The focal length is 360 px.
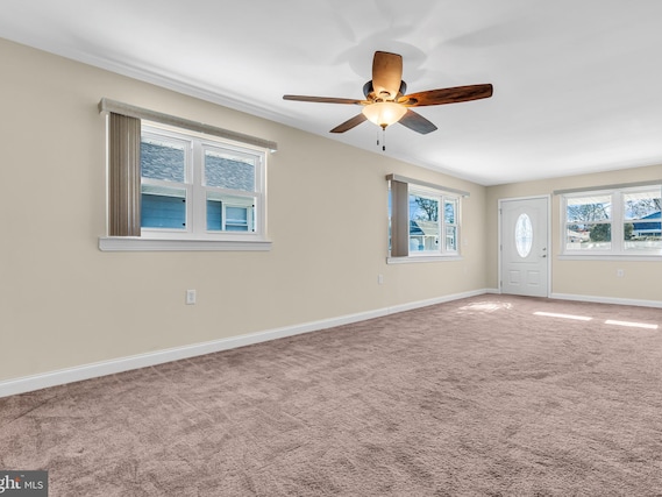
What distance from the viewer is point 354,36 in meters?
2.45

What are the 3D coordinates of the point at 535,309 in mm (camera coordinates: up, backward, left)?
(-985, -5739, -3334)

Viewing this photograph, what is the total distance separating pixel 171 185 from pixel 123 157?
1.47 ft

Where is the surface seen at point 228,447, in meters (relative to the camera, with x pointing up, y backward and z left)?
(-1.00, -1.81, 0.51)

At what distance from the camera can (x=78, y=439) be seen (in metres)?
1.90

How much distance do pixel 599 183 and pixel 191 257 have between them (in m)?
6.97

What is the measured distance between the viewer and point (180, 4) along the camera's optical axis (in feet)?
7.18

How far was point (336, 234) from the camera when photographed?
468 centimetres

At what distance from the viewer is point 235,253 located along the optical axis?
3.67 metres

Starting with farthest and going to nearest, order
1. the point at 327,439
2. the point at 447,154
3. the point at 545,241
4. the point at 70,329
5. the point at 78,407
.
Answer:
the point at 545,241 > the point at 447,154 > the point at 70,329 > the point at 78,407 > the point at 327,439

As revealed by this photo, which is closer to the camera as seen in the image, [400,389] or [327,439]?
[327,439]

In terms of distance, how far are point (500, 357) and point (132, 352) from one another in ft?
10.5

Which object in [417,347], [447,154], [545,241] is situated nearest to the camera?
[417,347]

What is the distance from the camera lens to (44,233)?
8.67ft

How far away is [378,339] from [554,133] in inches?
132

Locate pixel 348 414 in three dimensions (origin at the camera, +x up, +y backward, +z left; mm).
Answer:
(-998, -2142, -106)

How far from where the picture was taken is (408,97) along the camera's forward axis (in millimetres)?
2476

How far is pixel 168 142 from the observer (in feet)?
10.9

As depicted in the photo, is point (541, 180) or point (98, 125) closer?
point (98, 125)

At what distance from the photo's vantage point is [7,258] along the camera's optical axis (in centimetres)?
250

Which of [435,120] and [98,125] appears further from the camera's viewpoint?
[435,120]

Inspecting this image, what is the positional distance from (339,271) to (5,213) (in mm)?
3257

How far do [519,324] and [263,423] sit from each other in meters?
3.85
